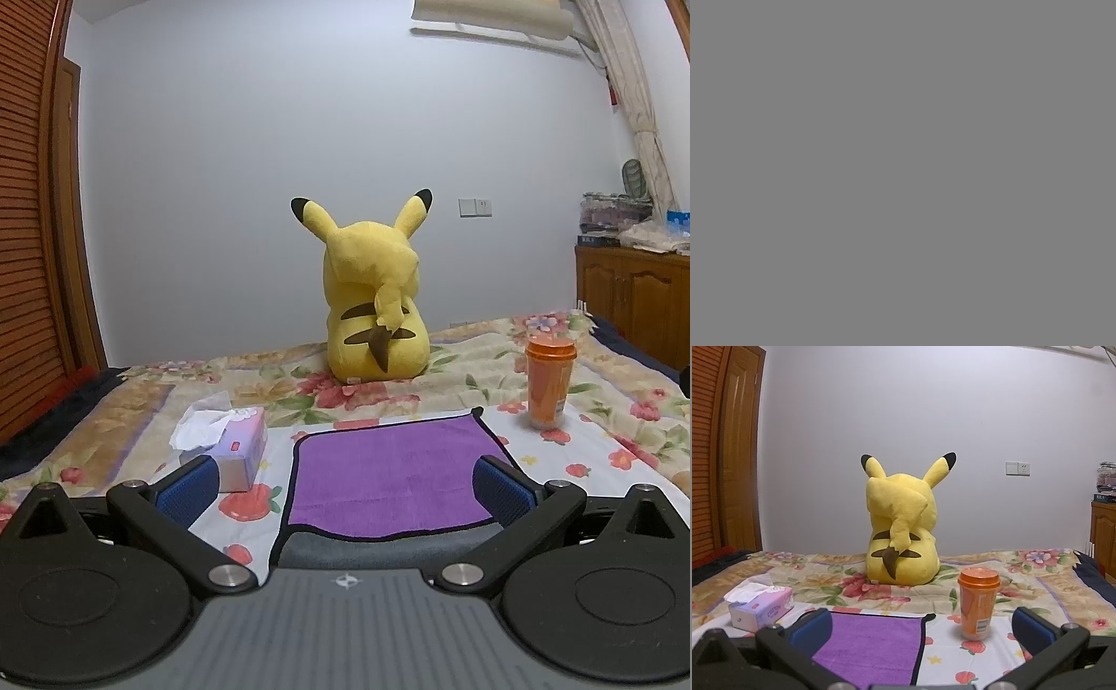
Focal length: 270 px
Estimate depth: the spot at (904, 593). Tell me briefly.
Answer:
About 80 centimeters from the camera.
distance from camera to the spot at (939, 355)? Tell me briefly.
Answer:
173 centimeters from the camera.
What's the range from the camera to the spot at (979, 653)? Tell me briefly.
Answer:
Somewhere near 44 centimeters.
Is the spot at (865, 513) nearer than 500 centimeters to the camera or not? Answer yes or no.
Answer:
yes
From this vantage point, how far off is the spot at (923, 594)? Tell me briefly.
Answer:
That's 77 centimeters.
